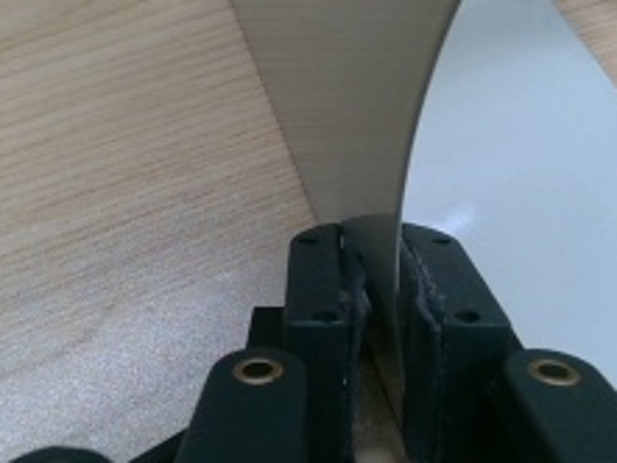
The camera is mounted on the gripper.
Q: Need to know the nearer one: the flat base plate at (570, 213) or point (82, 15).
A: The flat base plate at (570, 213).
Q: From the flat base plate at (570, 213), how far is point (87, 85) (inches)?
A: 4.3 in.
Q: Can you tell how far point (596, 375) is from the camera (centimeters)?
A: 6.7 cm.
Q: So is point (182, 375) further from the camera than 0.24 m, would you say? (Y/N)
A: N.
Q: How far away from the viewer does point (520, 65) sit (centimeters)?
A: 15.1 cm.
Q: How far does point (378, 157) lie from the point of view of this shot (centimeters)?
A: 8.1 cm.
